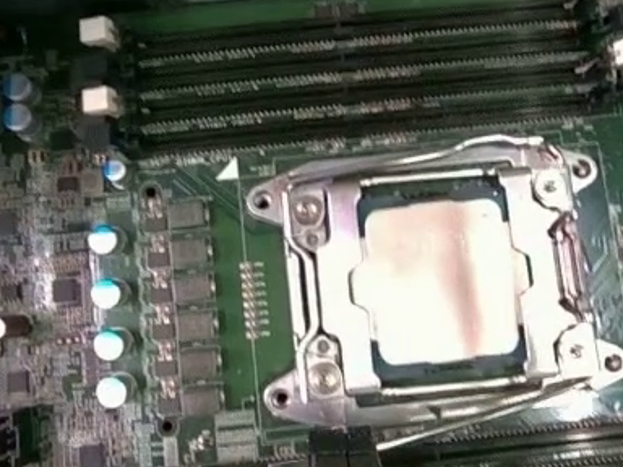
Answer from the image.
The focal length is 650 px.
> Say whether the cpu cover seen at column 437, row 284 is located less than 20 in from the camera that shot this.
yes
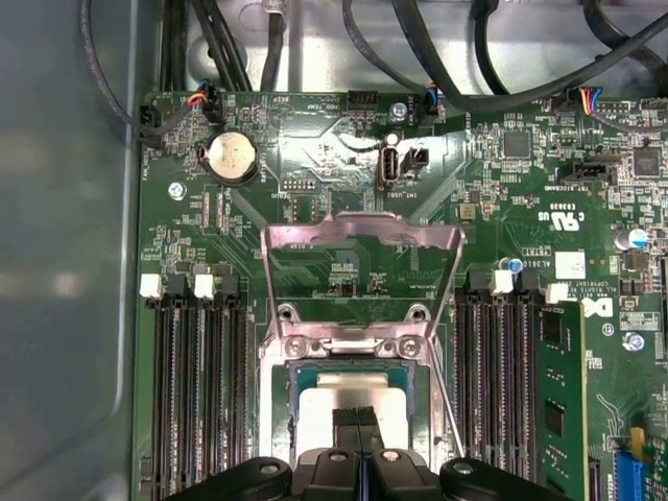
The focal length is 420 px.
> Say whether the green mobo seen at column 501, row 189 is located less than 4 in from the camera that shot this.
no
